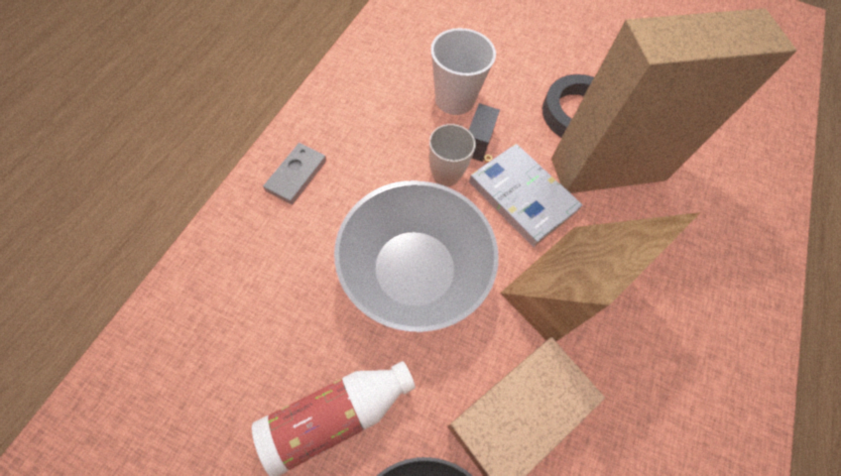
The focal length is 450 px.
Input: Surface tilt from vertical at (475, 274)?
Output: 37°
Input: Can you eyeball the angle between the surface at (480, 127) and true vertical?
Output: 90°
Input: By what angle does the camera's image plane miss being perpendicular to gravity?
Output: 26°
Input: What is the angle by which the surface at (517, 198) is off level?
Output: 0°
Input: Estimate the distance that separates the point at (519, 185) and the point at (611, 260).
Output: 18 cm
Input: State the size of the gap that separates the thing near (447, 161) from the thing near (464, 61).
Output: 7 cm
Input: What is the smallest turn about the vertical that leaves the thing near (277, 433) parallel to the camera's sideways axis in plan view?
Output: 27°
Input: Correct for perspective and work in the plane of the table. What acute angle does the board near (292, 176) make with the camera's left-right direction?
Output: 62°
